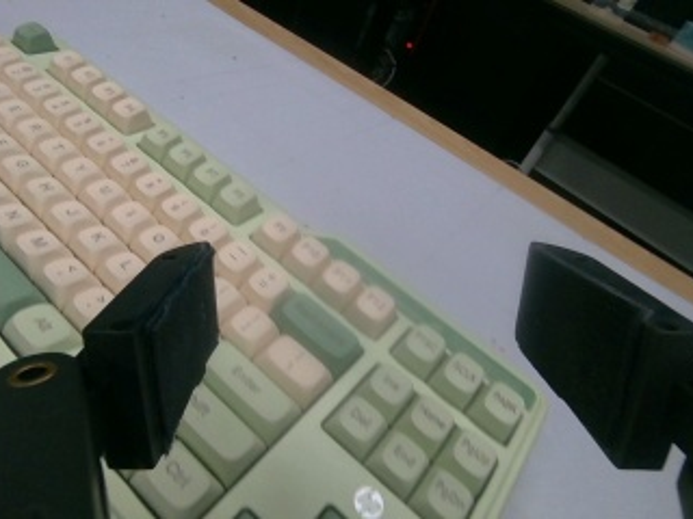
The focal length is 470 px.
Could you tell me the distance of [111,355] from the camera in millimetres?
64

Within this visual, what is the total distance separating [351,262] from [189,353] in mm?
154

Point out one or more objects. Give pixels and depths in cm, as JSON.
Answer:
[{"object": "keys", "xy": [306, 325], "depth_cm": 18.8}]

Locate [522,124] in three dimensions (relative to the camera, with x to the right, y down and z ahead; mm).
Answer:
(601, -462, 1622)

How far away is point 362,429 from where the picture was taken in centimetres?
16.6

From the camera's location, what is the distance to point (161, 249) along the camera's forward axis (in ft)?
0.642

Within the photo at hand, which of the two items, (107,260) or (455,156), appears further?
(455,156)

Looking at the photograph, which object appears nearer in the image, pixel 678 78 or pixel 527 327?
pixel 527 327

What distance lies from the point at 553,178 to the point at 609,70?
0.363m

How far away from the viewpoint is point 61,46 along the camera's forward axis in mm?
290

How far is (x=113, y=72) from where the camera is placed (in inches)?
13.61

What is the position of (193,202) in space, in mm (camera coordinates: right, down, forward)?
(-71, -27, 216)

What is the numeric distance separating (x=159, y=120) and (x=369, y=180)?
0.500ft

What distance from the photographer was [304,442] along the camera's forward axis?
0.163 metres

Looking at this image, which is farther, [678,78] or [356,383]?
[678,78]

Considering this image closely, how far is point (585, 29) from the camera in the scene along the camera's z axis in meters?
1.205

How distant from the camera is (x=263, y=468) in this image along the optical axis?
153 mm

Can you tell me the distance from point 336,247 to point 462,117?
5.494 ft
